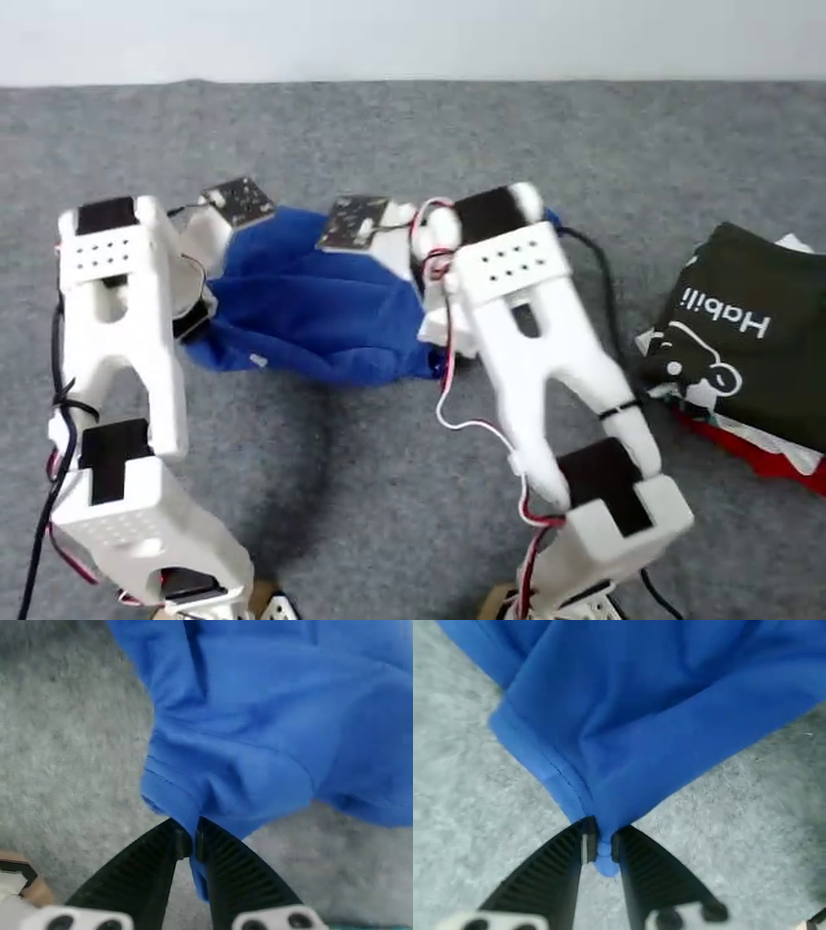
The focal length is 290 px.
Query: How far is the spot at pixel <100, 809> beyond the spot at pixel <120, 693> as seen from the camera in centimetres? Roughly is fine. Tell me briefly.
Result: 3 centimeters behind.
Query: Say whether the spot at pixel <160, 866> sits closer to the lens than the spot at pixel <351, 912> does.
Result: yes
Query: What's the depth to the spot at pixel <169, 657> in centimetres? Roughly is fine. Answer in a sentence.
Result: Its depth is about 16 centimeters.
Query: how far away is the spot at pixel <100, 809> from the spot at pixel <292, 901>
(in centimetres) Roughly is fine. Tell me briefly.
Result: About 17 centimeters, straight-line.
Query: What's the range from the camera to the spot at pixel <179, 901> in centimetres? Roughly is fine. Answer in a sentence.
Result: It's about 26 centimeters away.
